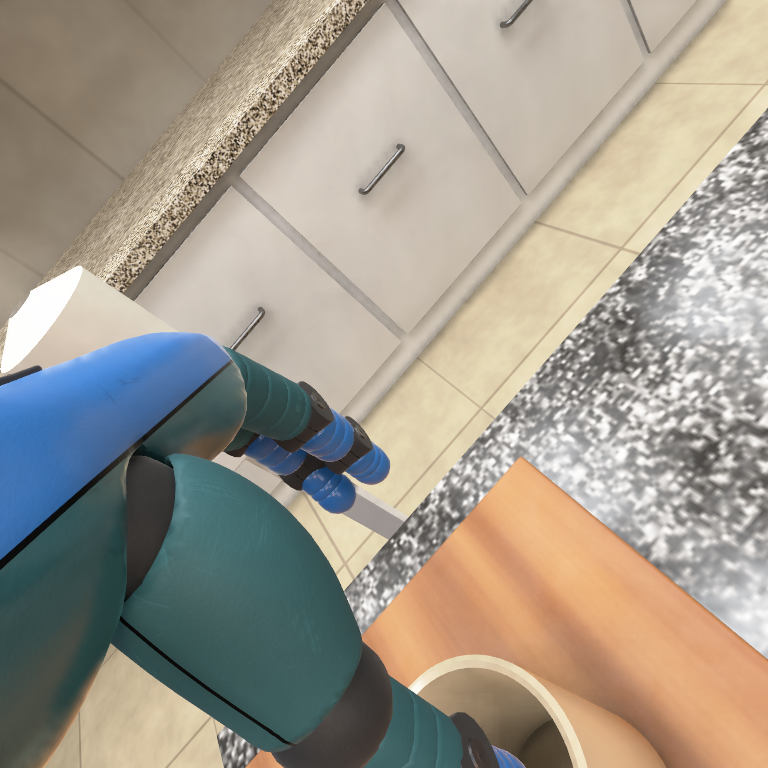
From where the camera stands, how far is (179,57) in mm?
1991

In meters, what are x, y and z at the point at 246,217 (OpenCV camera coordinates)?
(-0.358, -0.433, 1.517)

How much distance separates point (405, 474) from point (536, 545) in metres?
1.438

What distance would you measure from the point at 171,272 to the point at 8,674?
1556 mm

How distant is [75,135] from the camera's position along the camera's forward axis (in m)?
1.954

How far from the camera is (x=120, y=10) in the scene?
1867 millimetres

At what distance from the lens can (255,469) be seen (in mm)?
1861

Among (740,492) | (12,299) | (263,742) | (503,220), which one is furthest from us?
(12,299)

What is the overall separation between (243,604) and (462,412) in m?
1.650

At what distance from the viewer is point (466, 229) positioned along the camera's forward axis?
72.08 inches

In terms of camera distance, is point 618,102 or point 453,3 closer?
point 453,3

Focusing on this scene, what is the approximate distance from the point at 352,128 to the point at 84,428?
63.63 inches

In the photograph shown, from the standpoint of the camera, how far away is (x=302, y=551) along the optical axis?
0.294 ft

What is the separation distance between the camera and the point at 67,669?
0.205 feet

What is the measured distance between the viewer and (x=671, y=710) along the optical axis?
0.229 metres

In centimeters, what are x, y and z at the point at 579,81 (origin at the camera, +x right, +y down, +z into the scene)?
(59.9, -92.7, 178.6)

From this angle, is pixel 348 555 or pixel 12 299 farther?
pixel 12 299

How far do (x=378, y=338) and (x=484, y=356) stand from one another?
1.115 feet

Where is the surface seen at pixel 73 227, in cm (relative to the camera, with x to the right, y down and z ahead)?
(-110.0, -55.5, 206.5)

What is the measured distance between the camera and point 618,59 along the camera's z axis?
181.4cm

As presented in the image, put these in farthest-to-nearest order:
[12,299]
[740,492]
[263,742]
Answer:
[12,299] → [740,492] → [263,742]

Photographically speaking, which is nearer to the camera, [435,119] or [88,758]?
[435,119]

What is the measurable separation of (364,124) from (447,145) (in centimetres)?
26.9
